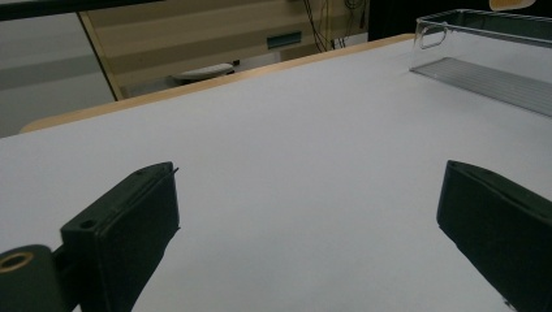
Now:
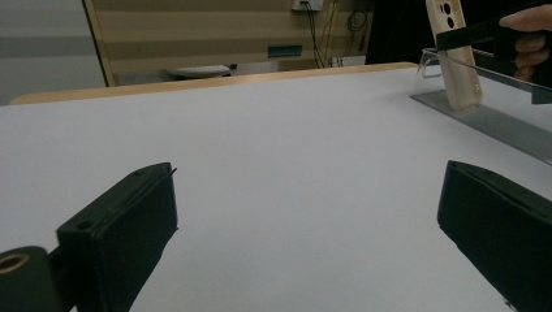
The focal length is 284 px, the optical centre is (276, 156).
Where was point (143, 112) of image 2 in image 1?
[142, 123]
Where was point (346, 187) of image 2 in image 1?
[345, 174]
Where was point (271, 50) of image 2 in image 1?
[270, 40]
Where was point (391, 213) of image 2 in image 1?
[392, 196]
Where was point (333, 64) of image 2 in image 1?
[336, 46]
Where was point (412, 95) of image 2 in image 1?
[412, 68]
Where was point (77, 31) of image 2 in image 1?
[79, 52]
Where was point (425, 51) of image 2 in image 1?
[419, 20]
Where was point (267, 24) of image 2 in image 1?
[263, 15]
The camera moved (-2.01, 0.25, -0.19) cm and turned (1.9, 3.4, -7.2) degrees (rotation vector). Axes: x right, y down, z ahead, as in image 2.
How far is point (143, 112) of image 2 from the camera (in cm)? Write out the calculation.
Match in image 1: (142, 123)
Lens distortion: small
With the camera's turn undone = (142, 123) rotated by (-1.9, -3.4, 7.2) degrees = (126, 114)
Parallax in x = 126 - 143 = -17 px
Pixels from centre = 126 - 276 = -150 px
Depth = (focal length * move right - pixels from centre * move ahead) / parallax = (284 * (-2.01) - (-150) * (-0.19)) / (-17) = (-570.84 - 28.5) / (-17) = -599.34 / (-17) = 35.3 cm
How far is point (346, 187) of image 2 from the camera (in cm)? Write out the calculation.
Match in image 1: (345, 174)
Lens distortion: small
With the camera's turn undone = (345, 174) rotated by (-1.9, -3.4, 7.2) degrees = (324, 191)
Parallax in x = 324 - 346 = -22 px
Pixels from centre = 324 - 276 = 48 px
Depth = (focal length * move right - pixels from centre * move ahead) / parallax = (284 * (-2.01) - 48 * (-0.19)) / (-22) = (-570.84 - (-9.12)) / (-22) = -561.72 / (-22) = 25.5 cm
